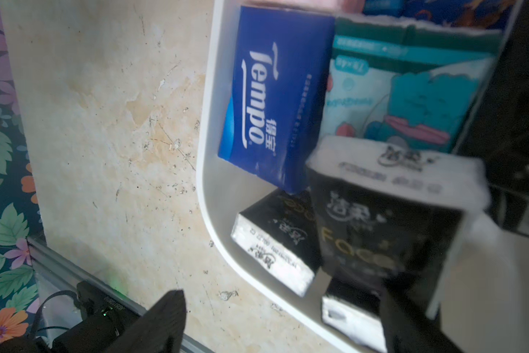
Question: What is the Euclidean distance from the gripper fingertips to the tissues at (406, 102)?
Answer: approximately 8.4cm

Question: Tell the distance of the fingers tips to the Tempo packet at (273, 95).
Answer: approximately 8.1cm

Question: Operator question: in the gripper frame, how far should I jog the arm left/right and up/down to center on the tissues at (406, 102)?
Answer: right 4.3cm; up 6.9cm

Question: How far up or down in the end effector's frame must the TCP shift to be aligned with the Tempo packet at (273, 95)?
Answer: up 6.5cm

